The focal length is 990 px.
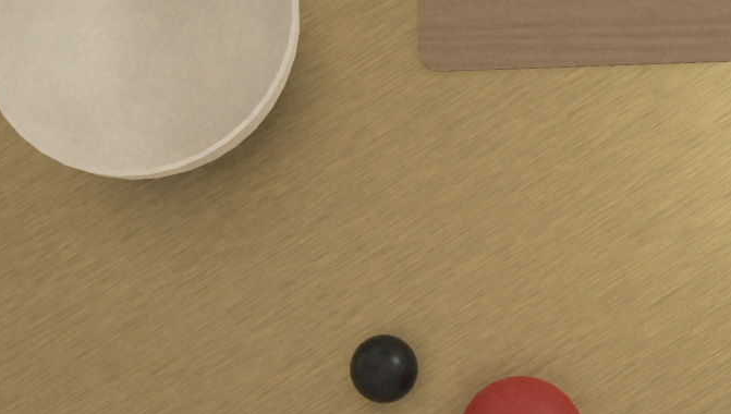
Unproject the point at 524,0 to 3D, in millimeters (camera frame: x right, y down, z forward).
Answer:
(101, -131, 628)

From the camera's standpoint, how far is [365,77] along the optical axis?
63.2cm

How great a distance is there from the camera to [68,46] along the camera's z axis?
2.091ft

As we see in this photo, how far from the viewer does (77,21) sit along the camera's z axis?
64.1cm

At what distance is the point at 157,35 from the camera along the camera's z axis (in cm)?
64.9

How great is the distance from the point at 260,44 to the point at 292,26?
75 millimetres

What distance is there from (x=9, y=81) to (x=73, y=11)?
7.1 centimetres

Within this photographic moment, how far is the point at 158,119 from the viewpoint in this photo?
0.64 m

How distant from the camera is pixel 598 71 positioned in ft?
2.02

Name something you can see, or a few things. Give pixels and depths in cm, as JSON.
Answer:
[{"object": "bowl", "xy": [137, 51], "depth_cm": 64.9}, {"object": "ball", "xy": [384, 368], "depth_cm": 55.6}]

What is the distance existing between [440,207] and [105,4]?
25.4 centimetres

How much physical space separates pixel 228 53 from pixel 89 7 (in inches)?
3.69

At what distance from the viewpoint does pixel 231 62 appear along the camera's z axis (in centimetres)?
64.0

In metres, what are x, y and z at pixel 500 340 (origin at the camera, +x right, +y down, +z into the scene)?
(0.081, 0.080, 0.590)

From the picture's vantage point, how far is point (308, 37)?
2.104ft
